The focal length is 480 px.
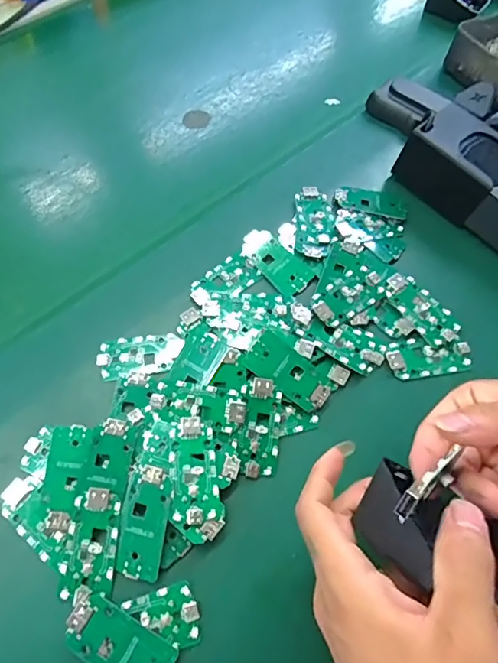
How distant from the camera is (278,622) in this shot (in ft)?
1.00

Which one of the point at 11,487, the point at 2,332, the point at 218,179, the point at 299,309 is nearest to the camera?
the point at 11,487

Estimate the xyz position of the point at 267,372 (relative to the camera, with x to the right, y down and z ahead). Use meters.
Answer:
(0.012, 0.028, 0.346)

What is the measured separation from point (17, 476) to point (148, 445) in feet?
0.29

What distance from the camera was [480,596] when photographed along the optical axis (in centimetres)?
20.5

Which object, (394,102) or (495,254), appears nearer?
(495,254)

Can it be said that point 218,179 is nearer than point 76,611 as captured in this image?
No

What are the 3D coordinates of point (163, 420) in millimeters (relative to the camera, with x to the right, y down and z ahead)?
(-60, 60, 333)

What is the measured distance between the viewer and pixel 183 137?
18.81 inches

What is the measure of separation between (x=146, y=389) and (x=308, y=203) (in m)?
0.21

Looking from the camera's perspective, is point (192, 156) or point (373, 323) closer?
point (373, 323)

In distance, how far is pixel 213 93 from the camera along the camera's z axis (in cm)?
51.1

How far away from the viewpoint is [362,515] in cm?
27.5

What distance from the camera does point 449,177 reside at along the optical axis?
408mm

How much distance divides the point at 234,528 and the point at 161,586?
0.05 meters

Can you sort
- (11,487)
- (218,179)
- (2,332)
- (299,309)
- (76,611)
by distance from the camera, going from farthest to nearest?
(218,179) > (2,332) > (299,309) > (11,487) > (76,611)

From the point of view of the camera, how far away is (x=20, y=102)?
0.61 metres

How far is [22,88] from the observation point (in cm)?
60.6

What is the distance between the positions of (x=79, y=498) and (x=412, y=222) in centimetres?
34.5

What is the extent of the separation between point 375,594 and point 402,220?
0.30m

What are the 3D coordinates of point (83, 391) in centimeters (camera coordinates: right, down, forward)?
(-12.1, 4.2, 34.5)

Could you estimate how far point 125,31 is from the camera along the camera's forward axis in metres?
0.66

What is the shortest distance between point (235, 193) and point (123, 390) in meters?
0.22
